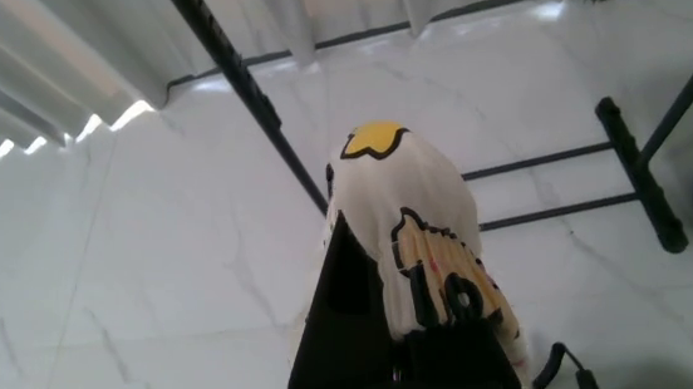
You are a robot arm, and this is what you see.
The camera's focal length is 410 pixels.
(1) depth of the spot at (x=579, y=108)
[a] 108 centimetres [b] 201 centimetres [c] 58 centimetres
Solution: a
(2) what is distance of the spot at (x=315, y=11) to the camera
[a] 70 centimetres [b] 131 centimetres
Solution: b
(3) How far would I have to move to get from the spot at (x=392, y=31) to the spot at (x=671, y=339) in a straight line?
[a] 70 centimetres [b] 110 centimetres
Solution: b
(4) is the spot at (x=392, y=31) further away than 60 centimetres from cam
[a] Yes [b] No
Solution: a
(5) The spot at (x=141, y=147) is it farther from camera than the spot at (x=671, y=339)?
[a] Yes [b] No
Solution: a
(6) Find the distance between the spot at (x=67, y=148) and the camera.
[a] 148 centimetres [b] 270 centimetres
Solution: a
(7) Quick one: depth of the spot at (x=65, y=240)?
[a] 365 centimetres [b] 128 centimetres [c] 76 centimetres [d] 216 centimetres
Solution: b
(8) What is the distance between the spot at (x=141, y=147) and the spot at (x=315, y=11), measured point to point?
[a] 74 centimetres [b] 256 centimetres [c] 40 centimetres [d] 138 centimetres
Solution: a
